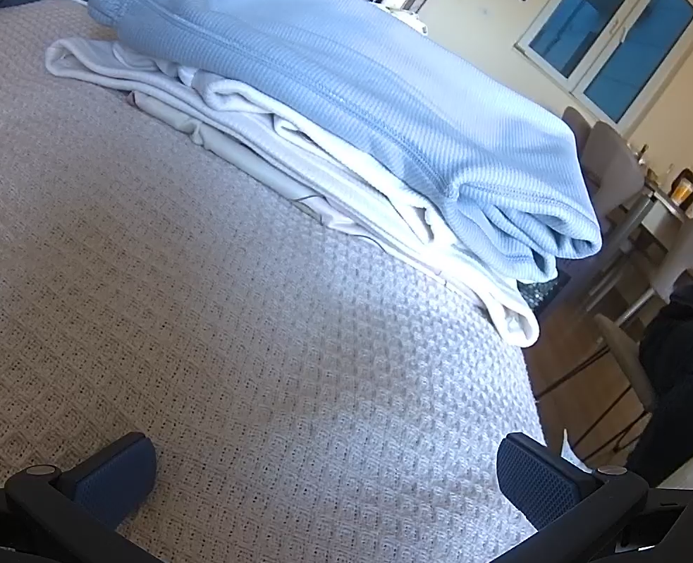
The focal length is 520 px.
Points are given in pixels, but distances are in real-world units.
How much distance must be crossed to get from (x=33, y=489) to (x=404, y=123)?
0.229 m

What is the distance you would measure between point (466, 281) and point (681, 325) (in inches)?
31.94

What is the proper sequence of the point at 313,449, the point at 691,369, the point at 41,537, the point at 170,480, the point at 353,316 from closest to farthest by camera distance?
1. the point at 41,537
2. the point at 170,480
3. the point at 313,449
4. the point at 353,316
5. the point at 691,369

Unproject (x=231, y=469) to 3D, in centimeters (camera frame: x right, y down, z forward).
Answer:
(-3.3, 5.5, 14.4)

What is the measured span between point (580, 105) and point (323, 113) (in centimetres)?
351.3

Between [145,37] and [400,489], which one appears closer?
[400,489]

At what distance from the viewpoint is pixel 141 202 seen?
0.212 metres

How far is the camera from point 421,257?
284 millimetres

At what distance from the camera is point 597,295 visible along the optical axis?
8.288 feet

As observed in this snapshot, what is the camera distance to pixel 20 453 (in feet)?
0.364

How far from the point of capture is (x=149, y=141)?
24.2cm

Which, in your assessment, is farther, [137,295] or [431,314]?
[431,314]

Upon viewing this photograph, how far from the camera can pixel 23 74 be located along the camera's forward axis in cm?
24.2

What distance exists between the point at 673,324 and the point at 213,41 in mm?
995

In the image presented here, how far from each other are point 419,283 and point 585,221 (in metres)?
0.098

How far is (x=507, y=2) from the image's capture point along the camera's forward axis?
9.531 feet

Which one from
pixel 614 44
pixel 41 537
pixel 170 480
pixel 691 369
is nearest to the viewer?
pixel 41 537

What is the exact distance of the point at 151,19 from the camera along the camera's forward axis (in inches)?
9.55

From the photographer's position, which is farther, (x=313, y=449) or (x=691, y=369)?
(x=691, y=369)

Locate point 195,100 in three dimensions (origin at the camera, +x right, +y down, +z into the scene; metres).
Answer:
(-0.078, -0.095, 0.257)

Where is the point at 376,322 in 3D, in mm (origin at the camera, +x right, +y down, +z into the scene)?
(13, 18, 240)

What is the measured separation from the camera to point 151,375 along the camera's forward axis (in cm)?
15.4

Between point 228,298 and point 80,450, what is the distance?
0.289 feet
